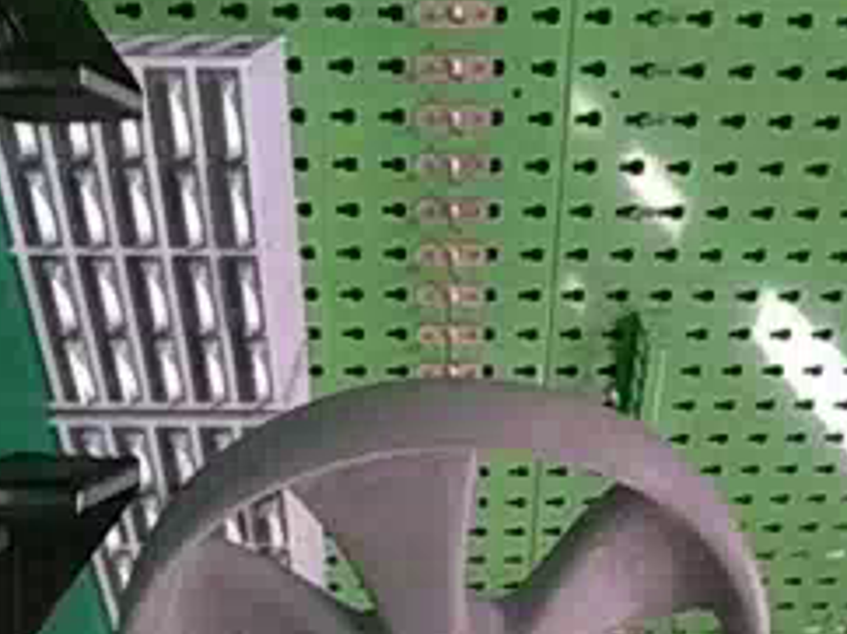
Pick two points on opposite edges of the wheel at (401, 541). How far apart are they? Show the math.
True size ≈ 23.5 cm
Edges: (152, 541), (740, 541)
Apparent size = 740 - 152 = 588 px
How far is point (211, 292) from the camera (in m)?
0.672
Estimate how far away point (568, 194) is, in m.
0.801
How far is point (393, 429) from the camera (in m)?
0.277
